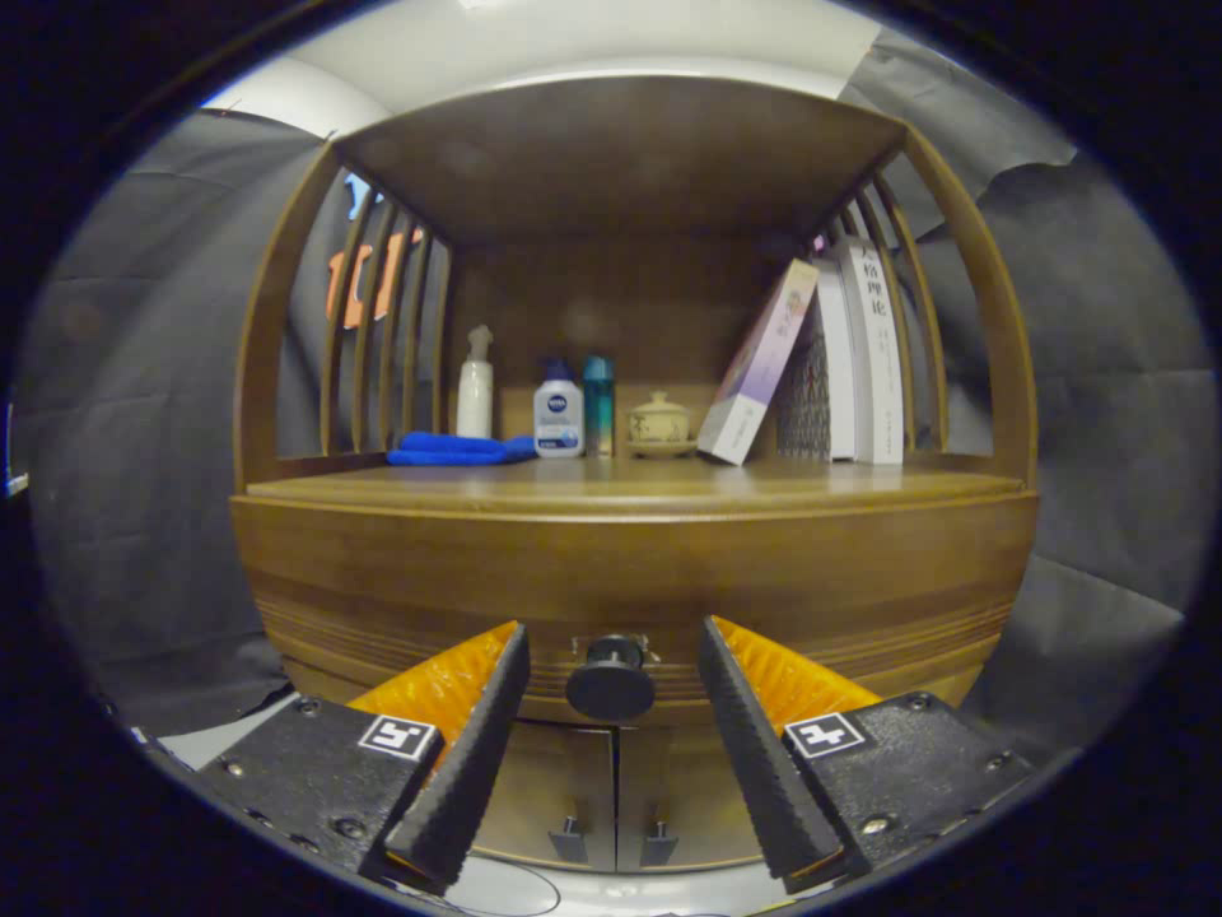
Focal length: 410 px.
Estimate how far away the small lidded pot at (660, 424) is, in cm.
46.3
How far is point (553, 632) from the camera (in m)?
0.19
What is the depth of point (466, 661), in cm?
11.2
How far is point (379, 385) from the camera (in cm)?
39.2
